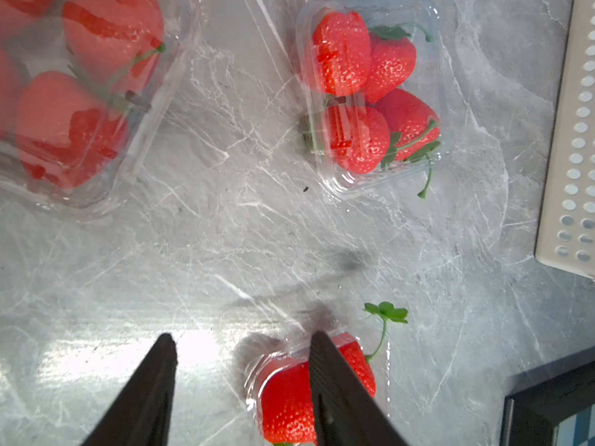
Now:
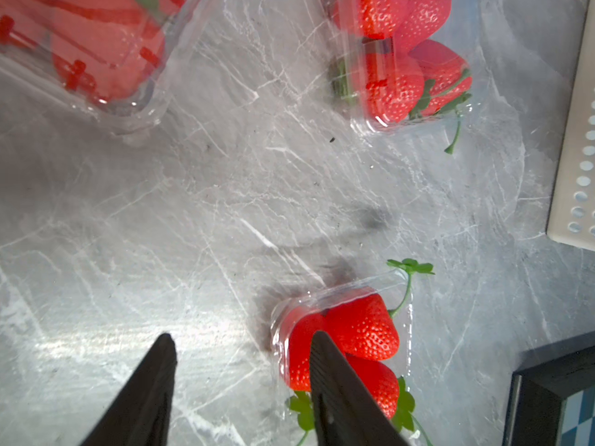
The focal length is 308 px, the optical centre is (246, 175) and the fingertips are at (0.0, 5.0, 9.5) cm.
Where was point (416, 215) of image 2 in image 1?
[396, 253]
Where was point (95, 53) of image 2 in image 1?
[54, 157]
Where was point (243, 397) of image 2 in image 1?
[223, 445]
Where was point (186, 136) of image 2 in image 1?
[157, 202]
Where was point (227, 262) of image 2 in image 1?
[202, 318]
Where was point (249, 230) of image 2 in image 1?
[224, 284]
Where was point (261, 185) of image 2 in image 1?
[235, 240]
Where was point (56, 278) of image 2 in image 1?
[33, 350]
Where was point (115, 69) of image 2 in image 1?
[74, 169]
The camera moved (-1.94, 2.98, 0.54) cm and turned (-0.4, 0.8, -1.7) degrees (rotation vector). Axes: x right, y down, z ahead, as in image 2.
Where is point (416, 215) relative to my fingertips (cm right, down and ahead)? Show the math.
Same point in image 1: (396, 253)
Lens distortion: small, but non-square pixels can throw off triangulation
Estimated depth ≈ 23.9 cm
Right of the camera ≈ 13.3 cm
Down from the camera ≈ 2.9 cm
Offset = (right, down, depth) - fingertips = (13.3, 2.9, 23.9) - (0.0, 5.0, 9.5) = (13.3, -2.1, 14.4) cm
Would closing now pinch that exact spot? no
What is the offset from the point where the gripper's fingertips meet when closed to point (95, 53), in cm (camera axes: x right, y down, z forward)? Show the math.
Same point in image 1: (54, 157)
Lens distortion: small
Corrected for the turn = (54, 157) rotated by (0.4, -0.8, 1.7) degrees = (49, 149)
Disparity in y = 149 - 53 = 96 px
Pixels from centre = 149 - 175 = -26 px
Depth = (focal length * move down - pixels from centre * move ahead) / disparity = (308 * 2.98 - (-26) * 0.54) / 96 = (917.84 - (-14.04)) / 96 = 931.88 / 96 = 9.7 cm
Right of the camera ≈ -4.8 cm
Down from the camera ≈ -3.6 cm
Offset = (right, down, depth) - fingertips = (-4.8, -3.6, 9.7) - (0.0, 5.0, 9.5) = (-4.8, -8.6, 0.2) cm
Would closing now pinch that exact spot? no
